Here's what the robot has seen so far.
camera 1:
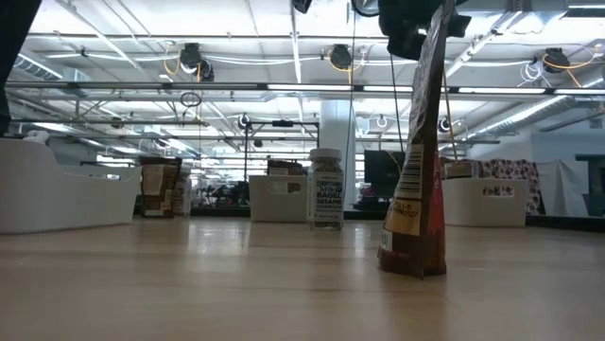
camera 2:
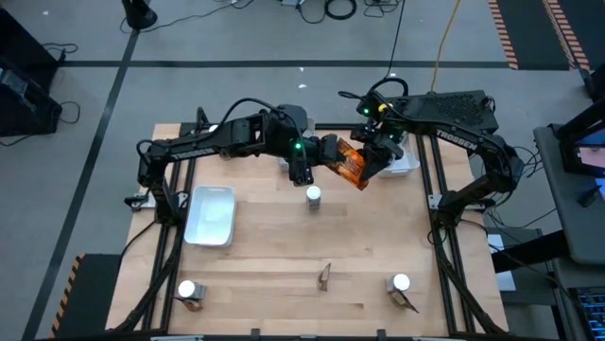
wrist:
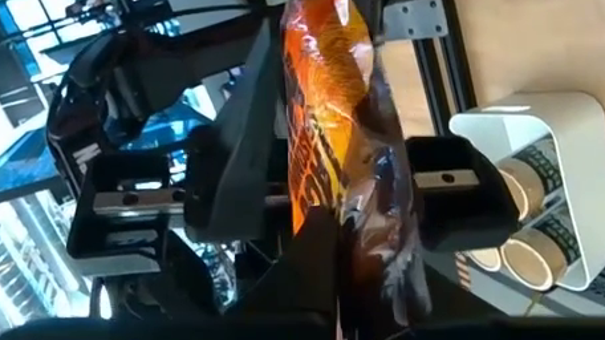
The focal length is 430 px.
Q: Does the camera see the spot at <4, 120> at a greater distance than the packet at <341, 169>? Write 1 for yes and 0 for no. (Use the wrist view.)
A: 1
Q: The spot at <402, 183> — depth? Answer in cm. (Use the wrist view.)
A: 7.6 cm
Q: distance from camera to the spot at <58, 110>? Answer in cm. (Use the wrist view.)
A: 35.8 cm
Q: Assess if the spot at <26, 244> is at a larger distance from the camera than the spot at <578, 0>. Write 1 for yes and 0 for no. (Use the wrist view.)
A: 1
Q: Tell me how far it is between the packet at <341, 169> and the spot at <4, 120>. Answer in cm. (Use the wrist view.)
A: 491.7 cm
